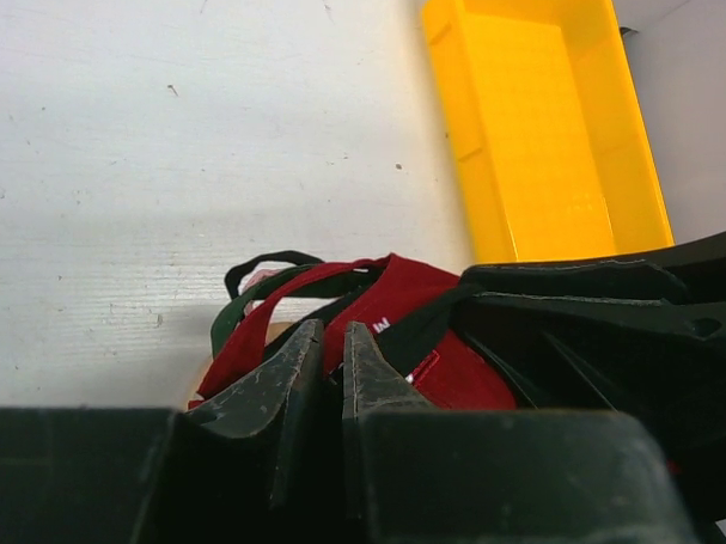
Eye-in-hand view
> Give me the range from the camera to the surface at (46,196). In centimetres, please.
30.7
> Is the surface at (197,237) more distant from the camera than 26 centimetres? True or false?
True.
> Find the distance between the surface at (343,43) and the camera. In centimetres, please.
43.9
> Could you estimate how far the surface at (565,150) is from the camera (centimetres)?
56.1
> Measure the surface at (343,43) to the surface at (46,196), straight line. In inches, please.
11.2
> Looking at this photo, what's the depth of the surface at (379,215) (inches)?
16.8
